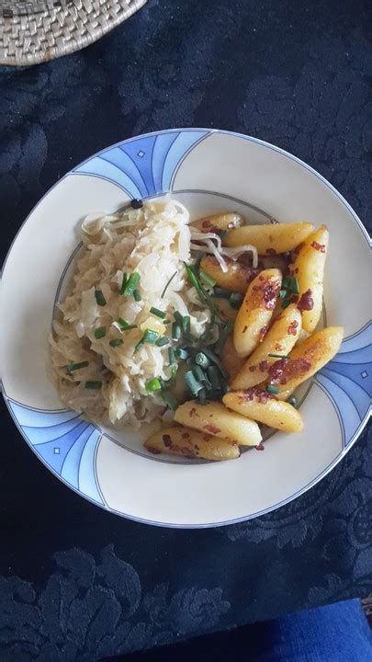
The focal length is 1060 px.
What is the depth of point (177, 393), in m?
0.691
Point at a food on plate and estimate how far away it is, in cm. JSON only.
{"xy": [193, 325], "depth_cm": 68.0}
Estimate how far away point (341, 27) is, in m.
0.736
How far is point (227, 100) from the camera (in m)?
0.724
